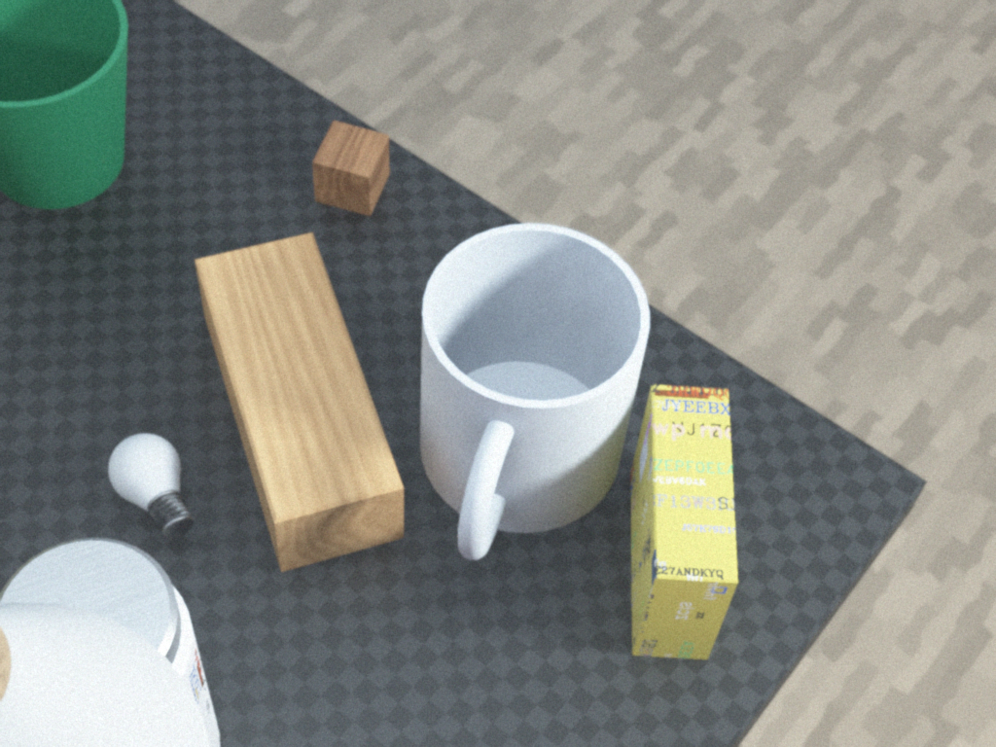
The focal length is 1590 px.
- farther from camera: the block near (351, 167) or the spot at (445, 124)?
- The spot at (445, 124)
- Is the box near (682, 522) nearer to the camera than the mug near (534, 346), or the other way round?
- The box
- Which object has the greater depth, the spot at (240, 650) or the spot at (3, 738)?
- The spot at (240, 650)
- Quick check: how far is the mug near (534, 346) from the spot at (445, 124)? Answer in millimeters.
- 1151 mm
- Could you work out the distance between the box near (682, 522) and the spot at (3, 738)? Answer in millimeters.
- 321 mm
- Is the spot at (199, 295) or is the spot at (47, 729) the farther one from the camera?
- The spot at (199, 295)
